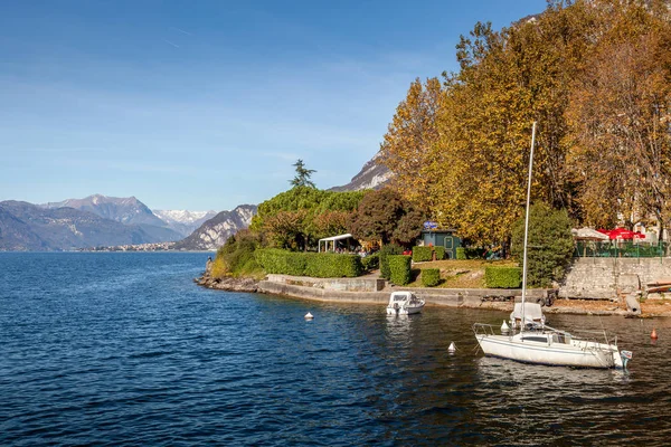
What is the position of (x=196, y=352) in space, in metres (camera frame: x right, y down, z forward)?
(-9.55, 8.86, 35.66)

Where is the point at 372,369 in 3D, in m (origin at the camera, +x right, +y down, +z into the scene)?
(2.19, 8.52, 30.34)

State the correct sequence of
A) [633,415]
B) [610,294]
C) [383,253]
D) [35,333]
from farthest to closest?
[383,253] > [610,294] > [35,333] > [633,415]

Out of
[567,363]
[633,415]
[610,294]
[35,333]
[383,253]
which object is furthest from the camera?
[383,253]

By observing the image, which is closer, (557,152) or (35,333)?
(35,333)

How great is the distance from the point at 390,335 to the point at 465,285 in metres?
21.0

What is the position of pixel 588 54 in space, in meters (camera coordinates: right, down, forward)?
(30.17, -20.18, 61.94)

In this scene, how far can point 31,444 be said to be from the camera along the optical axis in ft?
64.5

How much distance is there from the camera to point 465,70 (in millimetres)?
63750

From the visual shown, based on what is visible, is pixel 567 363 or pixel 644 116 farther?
pixel 644 116

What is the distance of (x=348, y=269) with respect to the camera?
217 ft

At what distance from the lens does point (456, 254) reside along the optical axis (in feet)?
227

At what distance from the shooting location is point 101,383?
91.3 feet

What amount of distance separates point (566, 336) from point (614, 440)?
12671 mm

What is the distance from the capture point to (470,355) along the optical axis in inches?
1309

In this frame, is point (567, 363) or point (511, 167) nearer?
point (567, 363)

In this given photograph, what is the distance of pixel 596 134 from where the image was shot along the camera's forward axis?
54.3 metres

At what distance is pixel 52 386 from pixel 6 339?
16755 mm

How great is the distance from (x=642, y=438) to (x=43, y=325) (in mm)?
46592

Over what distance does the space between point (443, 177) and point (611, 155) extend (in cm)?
1911

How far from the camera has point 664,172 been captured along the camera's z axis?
53938 mm

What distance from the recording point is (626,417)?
22078mm

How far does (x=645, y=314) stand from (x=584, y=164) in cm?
1688
